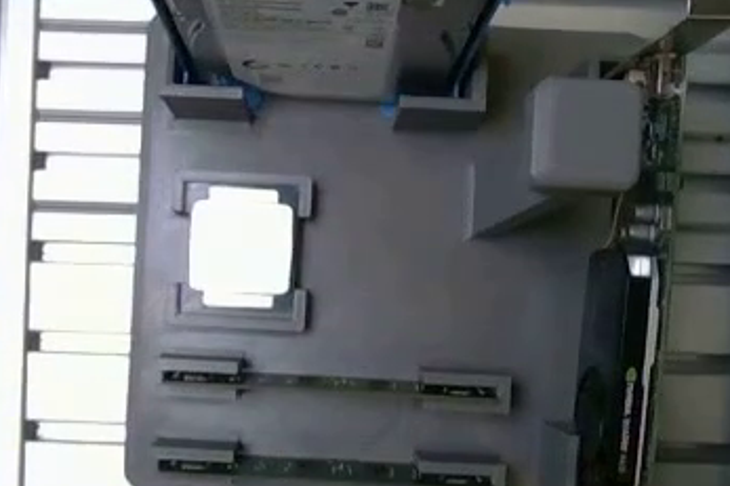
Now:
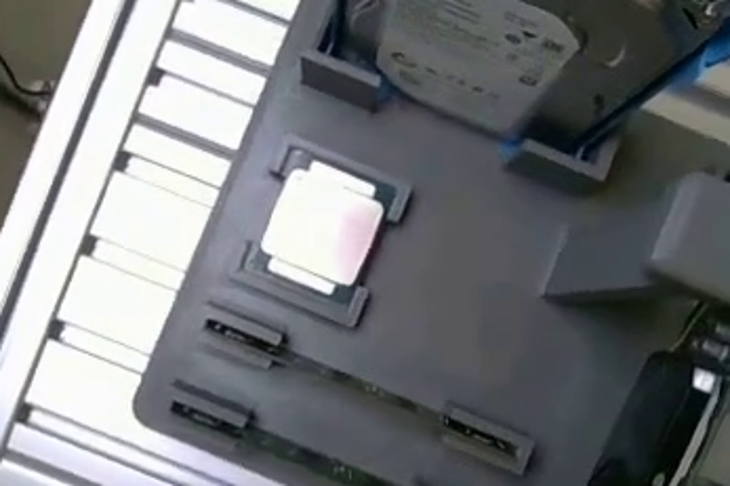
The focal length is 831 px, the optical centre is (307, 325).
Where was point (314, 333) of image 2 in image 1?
[269, 348]
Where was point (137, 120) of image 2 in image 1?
[36, 207]
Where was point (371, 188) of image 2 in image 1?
[274, 193]
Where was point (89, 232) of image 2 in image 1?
[28, 328]
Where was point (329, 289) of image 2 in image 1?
[268, 302]
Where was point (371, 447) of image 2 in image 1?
[362, 436]
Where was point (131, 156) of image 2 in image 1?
[43, 243]
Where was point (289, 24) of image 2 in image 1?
[144, 67]
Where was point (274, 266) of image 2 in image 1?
[209, 299]
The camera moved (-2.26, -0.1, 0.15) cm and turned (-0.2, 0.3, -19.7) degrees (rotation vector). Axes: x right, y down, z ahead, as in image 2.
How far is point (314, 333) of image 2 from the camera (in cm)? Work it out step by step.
In image 1: (269, 348)
Lens distortion: small
Corrected for the turn = (269, 348) rotated by (0.2, -0.3, 19.7) degrees = (260, 330)
Parallax in x = 260 − 314 = -54 px
Pixels from centre = 260 − 307 = -47 px
Depth = (focal length × move right − pixels from centre × move ahead) ÷ parallax = (831 × (-2.26) − (-47) × 0.15) ÷ (-54) = (-1878.06 − (-7.05)) ÷ (-54) = -1871.01 ÷ (-54) = 34.6 cm
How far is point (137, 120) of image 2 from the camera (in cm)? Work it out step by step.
In image 1: (36, 207)
Lens distortion: small
Corrected for the turn = (36, 207) rotated by (0.2, -0.3, 19.7) degrees = (87, 119)
Parallax in x = 87 − 137 = -50 px
Pixels from centre = 87 − 307 = -220 px
Depth = (focal length × move right − pixels from centre × move ahead) ÷ parallax = (831 × (-2.26) − (-220) × 0.15) ÷ (-50) = (-1878.06 − (-33)) ÷ (-50) = -1845.06 ÷ (-50) = 36.9 cm
